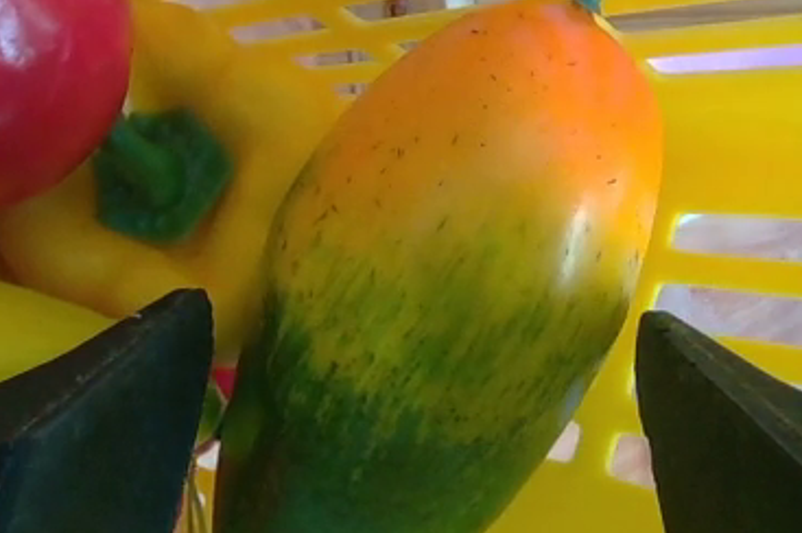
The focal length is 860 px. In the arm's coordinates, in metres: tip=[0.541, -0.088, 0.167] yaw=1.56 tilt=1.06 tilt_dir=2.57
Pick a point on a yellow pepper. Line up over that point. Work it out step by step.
Yellow pepper: at (265, 110)
Spot straight below the gripper: (417, 310)
Gap right in the image ≈ -0.010 m
Gap up in the image ≈ 0.036 m
Image right, in the arm's axes = (cos(yaw), sin(yaw)) = (cos(1.56), sin(1.56)) = (0.011, 1.000)
Image up, in the arm's axes = (-sin(yaw), cos(yaw)) = (-1.000, 0.011)
Move = gap right * image right + gap up * image up = -0.010 * (0.011, 1.000) + 0.036 * (-1.000, 0.011) = (-0.036, -0.010) m
New position = tip + move = (0.541, -0.088) + (-0.036, -0.010) = (0.505, -0.098) m
Length of the move = sqrt((-0.036)^2 + (-0.010)^2) = 0.037 m
Lined up before moving (within 0.02 m)? 0.037 >= 0.02, so no
